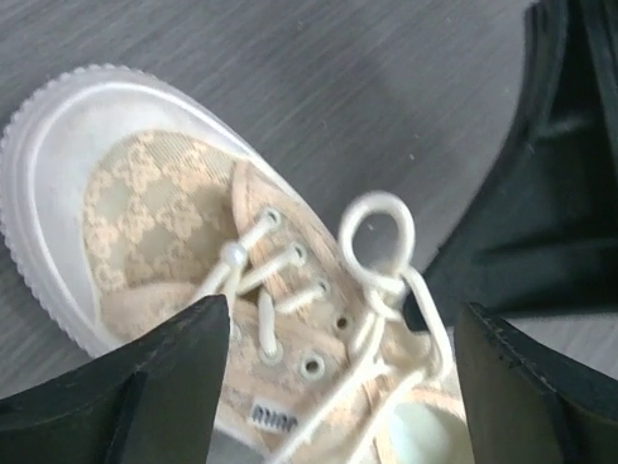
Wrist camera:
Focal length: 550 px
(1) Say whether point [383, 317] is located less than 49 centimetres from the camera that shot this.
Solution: yes
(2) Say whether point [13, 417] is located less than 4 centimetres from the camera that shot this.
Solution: no
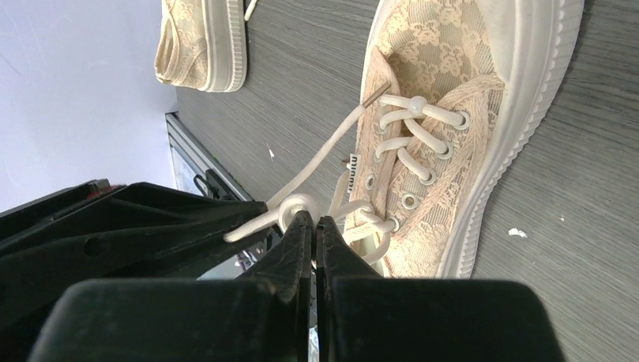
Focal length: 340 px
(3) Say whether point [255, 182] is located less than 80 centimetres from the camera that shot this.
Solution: yes
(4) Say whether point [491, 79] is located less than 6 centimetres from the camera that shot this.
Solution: no
